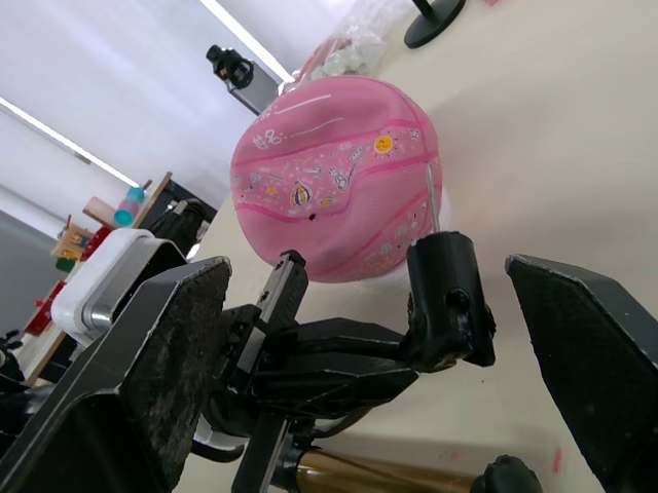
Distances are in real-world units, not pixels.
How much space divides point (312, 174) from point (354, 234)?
0.075 metres

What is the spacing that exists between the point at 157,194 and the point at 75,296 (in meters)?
1.376

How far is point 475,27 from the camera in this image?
464mm

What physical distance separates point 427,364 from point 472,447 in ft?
0.487

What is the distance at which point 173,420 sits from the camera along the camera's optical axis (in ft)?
0.220

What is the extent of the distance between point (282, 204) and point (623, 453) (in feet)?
0.896

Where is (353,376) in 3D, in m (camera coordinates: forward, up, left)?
(0.131, -0.045, -0.007)

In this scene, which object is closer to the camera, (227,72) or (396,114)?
(396,114)

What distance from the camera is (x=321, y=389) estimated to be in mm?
139

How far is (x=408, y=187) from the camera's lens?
0.255 metres

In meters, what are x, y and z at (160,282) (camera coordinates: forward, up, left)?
(0.073, -0.008, 0.031)

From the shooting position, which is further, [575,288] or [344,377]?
[344,377]

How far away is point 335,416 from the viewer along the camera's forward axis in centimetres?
14.8

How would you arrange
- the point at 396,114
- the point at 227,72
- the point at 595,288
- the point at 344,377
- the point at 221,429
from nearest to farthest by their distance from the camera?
the point at 595,288, the point at 344,377, the point at 221,429, the point at 396,114, the point at 227,72

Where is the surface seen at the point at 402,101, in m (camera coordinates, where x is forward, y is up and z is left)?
(0.250, 0.087, -0.044)

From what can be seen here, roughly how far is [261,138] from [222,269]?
0.750 feet

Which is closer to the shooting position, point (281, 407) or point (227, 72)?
point (281, 407)

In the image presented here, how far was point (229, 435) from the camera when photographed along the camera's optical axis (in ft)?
0.564

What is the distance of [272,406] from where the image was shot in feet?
0.511

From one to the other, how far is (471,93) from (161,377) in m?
0.402

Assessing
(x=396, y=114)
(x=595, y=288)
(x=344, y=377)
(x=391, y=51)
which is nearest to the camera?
(x=595, y=288)

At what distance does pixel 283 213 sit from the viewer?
1.021 ft

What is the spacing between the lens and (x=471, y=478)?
0.626ft
